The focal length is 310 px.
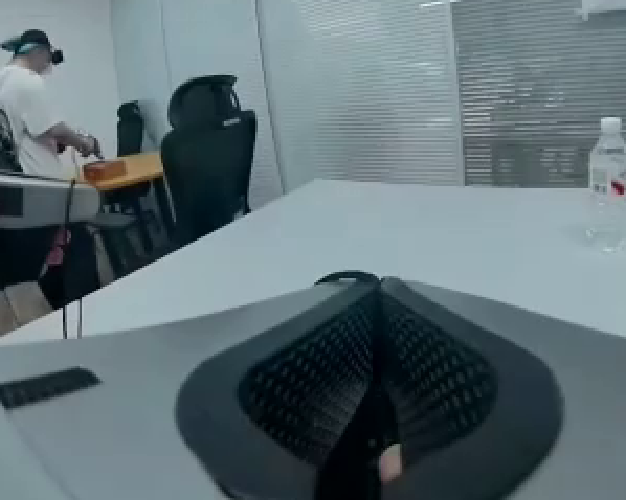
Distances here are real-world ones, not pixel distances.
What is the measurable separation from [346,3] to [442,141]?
0.79m

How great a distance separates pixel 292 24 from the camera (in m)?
1.34

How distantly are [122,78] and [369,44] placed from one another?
2.74m

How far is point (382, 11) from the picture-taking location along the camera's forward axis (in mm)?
1053

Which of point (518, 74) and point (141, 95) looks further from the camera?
point (141, 95)

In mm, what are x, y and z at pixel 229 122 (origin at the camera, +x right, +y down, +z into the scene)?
(-303, -418, 1035)

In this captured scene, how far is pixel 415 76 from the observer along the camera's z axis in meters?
1.13

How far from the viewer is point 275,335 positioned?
8.4 cm

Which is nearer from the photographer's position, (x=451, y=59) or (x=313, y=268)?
(x=313, y=268)

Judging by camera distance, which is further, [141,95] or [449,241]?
[141,95]

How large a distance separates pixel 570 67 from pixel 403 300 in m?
1.27

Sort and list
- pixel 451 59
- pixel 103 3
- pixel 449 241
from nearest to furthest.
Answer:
1. pixel 449 241
2. pixel 451 59
3. pixel 103 3

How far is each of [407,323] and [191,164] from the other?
101.2 cm

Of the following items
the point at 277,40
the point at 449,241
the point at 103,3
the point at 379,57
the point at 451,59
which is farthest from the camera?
the point at 103,3

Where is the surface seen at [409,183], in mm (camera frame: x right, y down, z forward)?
(444, -297, 1411)

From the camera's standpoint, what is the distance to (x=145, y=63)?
7.651 feet

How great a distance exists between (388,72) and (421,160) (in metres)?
0.43

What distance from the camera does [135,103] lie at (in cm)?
253.1

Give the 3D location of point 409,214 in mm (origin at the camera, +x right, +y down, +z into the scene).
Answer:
(221, -75, 718)

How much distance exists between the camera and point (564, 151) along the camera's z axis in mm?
941

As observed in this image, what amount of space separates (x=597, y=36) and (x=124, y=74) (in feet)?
11.94

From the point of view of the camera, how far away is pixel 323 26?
4.092ft

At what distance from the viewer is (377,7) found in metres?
1.05
